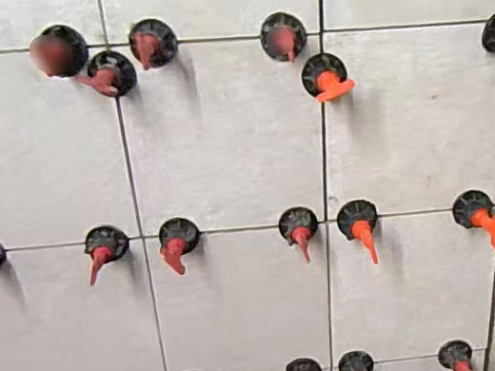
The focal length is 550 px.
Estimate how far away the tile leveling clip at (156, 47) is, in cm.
36.4
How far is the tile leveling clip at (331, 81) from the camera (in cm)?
39.2
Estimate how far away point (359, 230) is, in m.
0.41
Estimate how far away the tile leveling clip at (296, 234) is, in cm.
42.9
